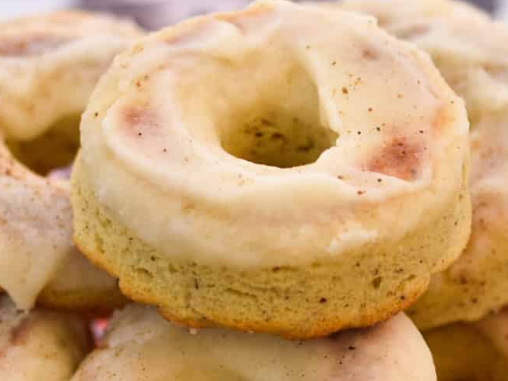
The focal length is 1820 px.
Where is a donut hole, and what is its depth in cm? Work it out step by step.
Pixel: (275, 118)
Edge pixels: (215, 119), (336, 132)
Apparent size = sqrt((336 - 215)**2 + (132 - 119)**2) = 122 px
Real size ~ 2.4 cm
Distance = focal length * real size / apparent size = 1820 * 2.4 / 122 = 35.8 cm
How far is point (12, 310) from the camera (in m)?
0.369
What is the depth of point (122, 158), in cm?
33.5
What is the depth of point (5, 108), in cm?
38.4
